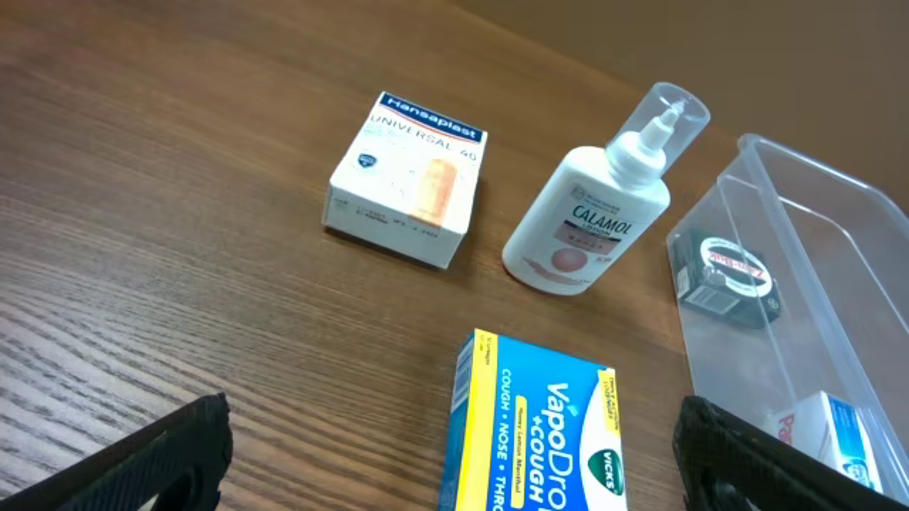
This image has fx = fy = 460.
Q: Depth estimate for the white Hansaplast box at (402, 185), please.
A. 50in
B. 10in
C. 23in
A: B.
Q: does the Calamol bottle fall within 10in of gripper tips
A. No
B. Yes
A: B.
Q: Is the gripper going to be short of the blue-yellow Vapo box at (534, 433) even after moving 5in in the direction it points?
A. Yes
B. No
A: B.
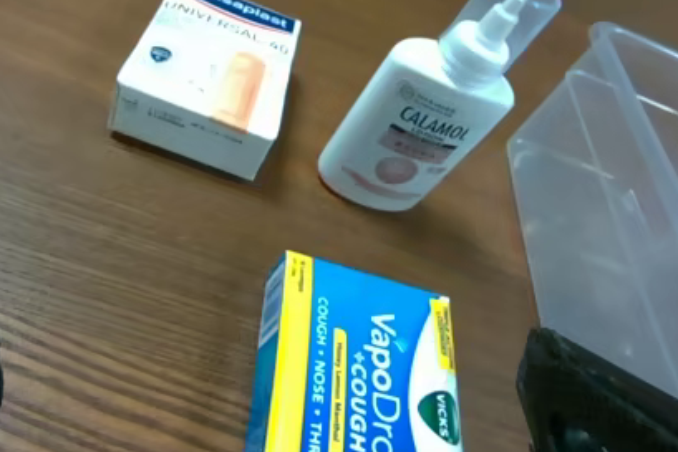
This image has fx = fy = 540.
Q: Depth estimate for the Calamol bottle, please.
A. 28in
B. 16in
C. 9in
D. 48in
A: C.
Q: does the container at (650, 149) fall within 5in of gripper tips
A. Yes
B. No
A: B.
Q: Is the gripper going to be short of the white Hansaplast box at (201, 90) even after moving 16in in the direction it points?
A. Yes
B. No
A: B.
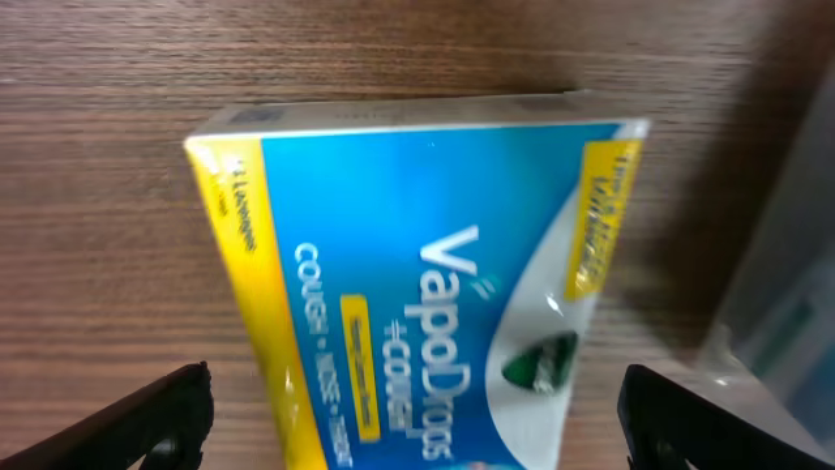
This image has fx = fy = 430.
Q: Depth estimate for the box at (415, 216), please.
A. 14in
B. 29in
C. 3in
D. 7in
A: C.
